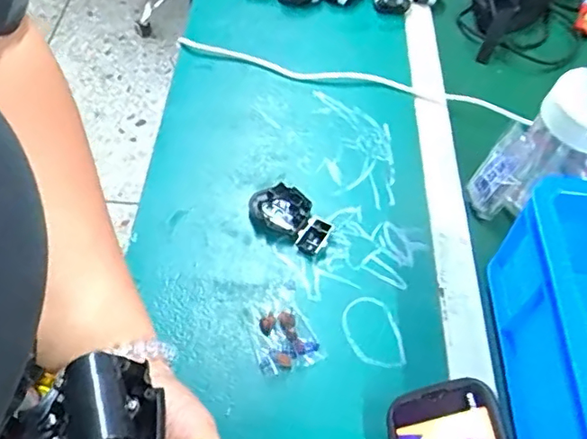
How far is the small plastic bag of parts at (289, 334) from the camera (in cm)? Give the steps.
Endpoints: (278, 302), (277, 374)
Physical size ≈ 6.4 cm
Size in pixels = sqrt((278 - 277)^2 + (374 - 302)^2) = 72 px
Focal length ≈ 540 px
Depth = focal length * physical size / size in pixels = 540 * 6.4 / 72 = 48.0 cm
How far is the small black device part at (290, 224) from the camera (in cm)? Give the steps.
Endpoints: (249, 199), (329, 235)
Physical size ≈ 8.9 cm
Size in pixels = sqrt((329 - 249)^2 + (235 - 199)^2) = 88 px
Depth = focal length * physical size / size in pixels = 540 * 8.9 / 88 = 54.6 cm
